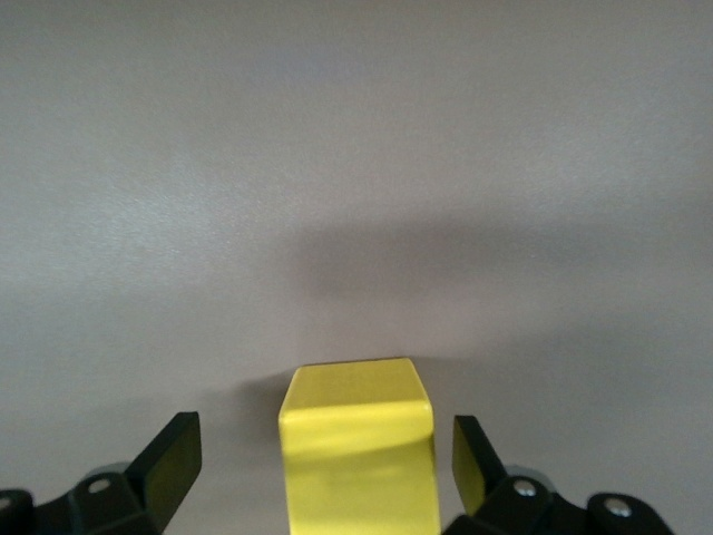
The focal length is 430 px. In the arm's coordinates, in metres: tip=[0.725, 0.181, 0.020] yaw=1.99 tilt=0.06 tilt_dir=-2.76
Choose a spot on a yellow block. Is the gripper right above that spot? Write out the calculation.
Yellow block: pixel (357, 447)
Where the gripper would land: (330, 426)
Error right in the image ≈ 0.009 m
Error up in the image ≈ 0.006 m, after correcting for the viewing angle (in raw pixels, the point is below the landing spot)
Image right, in the arm's axes = (cos(yaw), sin(yaw)) = (cos(1.99), sin(1.99)) = (-0.407, 0.913)
Image up, in the arm's axes = (-sin(yaw), cos(yaw)) = (-0.913, -0.407)
Move = error right · image right + error up · image up = 0.009 · (-0.407, 0.913) + 0.006 · (-0.913, -0.407) = (-0.009, 0.006) m
New position = tip + move = (0.725, 0.181) + (-0.009, 0.006) = (0.716, 0.187) m
Length of the move = √((-0.009)² + 0.006²) = 0.011 m
Lined up (within 0.02 m)? 0.011 < 0.02, so yes
